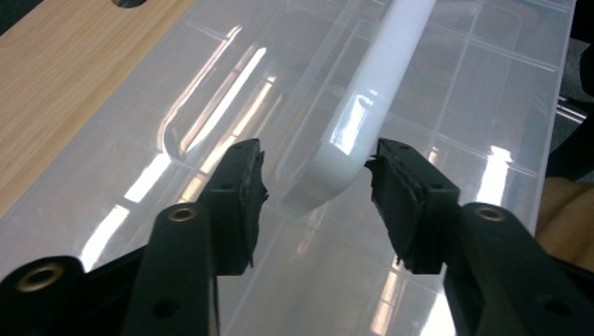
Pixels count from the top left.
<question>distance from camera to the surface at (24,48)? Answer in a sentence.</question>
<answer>The estimated depth of the surface at (24,48) from the camera is 35.2 cm.</answer>
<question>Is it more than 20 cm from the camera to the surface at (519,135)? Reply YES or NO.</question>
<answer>YES</answer>
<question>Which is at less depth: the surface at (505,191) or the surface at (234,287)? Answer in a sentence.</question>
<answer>Of the two, the surface at (505,191) and the surface at (234,287), the one nearest the camera is the surface at (234,287).</answer>
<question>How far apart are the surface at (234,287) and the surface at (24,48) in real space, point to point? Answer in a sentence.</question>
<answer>The actual distance between the surface at (234,287) and the surface at (24,48) is close to 36.9 cm.</answer>
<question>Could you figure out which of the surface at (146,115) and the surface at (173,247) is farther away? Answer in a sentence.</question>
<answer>In this photo, of the surface at (146,115) and the surface at (173,247), the more distant one is the surface at (146,115).</answer>
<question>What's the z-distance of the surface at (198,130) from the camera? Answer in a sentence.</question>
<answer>Looking through the camera, the surface at (198,130) is about 32.4 cm away.</answer>
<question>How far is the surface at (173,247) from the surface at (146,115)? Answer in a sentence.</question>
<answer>The surface at (146,115) lies at a distance from the surface at (173,247) of about 30.8 cm.</answer>
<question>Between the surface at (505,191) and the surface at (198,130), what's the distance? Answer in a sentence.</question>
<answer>distance from the surface at (505,191) to the surface at (198,130) is roughly 33.0 cm</answer>
